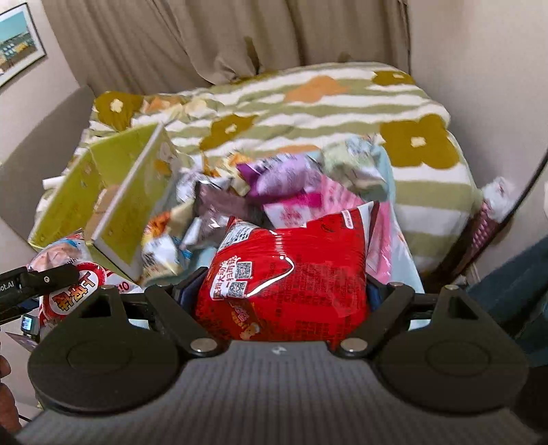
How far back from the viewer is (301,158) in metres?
0.35

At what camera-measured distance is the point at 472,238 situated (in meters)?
0.71

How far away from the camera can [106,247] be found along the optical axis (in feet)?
0.99

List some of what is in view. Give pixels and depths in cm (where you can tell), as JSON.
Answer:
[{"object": "green striped flower blanket", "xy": [308, 103], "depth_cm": 94.6}, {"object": "red snack bag", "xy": [291, 274]}]

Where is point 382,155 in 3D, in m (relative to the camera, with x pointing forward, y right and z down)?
(0.426, 0.189, -0.105)

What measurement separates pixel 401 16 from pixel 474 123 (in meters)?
0.77

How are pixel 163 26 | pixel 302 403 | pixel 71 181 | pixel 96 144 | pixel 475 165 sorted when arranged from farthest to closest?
pixel 163 26 → pixel 475 165 → pixel 96 144 → pixel 71 181 → pixel 302 403

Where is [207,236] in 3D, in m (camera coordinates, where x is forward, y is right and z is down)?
(0.303, -0.086, 0.029)

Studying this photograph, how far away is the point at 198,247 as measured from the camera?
30.7cm

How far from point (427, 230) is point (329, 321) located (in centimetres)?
62.7

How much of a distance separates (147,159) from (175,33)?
123.7 cm

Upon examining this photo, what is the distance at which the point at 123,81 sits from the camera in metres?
1.35

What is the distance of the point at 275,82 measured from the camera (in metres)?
1.11

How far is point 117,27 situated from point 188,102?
81.7 centimetres

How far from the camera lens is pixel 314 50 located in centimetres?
126.6

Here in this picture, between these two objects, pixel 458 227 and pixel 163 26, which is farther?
pixel 163 26

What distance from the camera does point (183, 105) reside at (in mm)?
1161

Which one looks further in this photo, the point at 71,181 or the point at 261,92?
the point at 261,92
